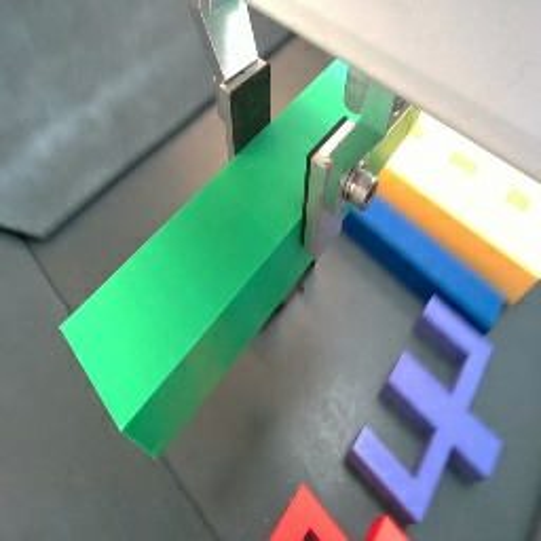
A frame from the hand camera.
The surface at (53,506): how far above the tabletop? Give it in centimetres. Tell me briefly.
It's 7.3 cm up.
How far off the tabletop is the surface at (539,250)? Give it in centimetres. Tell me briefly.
Its height is 5.5 cm.
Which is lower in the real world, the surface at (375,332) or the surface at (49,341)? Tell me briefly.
It's the surface at (375,332).
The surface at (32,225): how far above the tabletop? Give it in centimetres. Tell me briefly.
Its height is 2.0 cm.
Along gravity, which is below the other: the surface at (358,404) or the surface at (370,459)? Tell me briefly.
It's the surface at (358,404).
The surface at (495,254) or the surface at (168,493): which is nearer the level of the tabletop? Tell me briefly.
It's the surface at (168,493).
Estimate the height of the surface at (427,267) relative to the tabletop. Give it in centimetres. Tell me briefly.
Its height is 3.7 cm.
